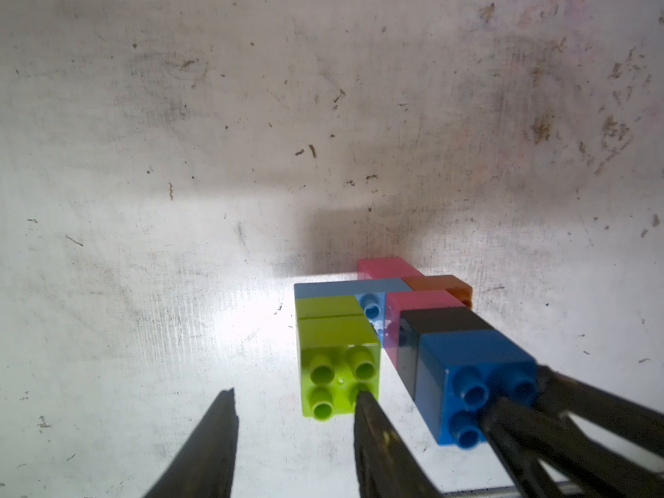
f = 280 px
Which way is the lime green brick at (337, 343) from the fingertips, left or right, and how far?
17 millimeters to the right
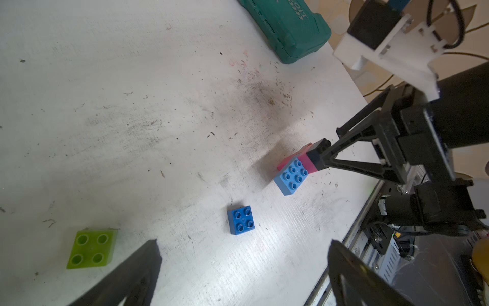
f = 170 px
Which way is the lime green brick at (94, 243) from the fingertips, left or right, and how far?
150 millimeters to the left
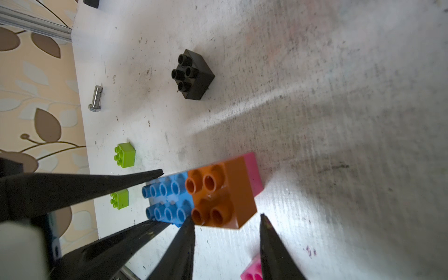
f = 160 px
Which way is the orange brick from the fingertips, left or right, and how far?
6 millimeters to the left
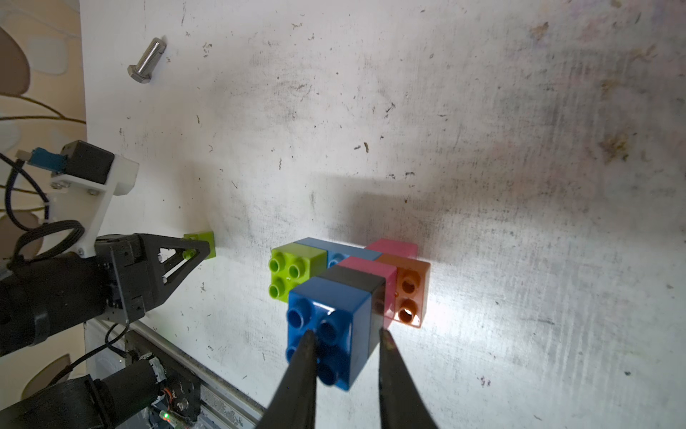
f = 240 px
Which way is the lime green brick at (298, 261) from the fingertips, left or right, and how far?
35 millimeters to the left
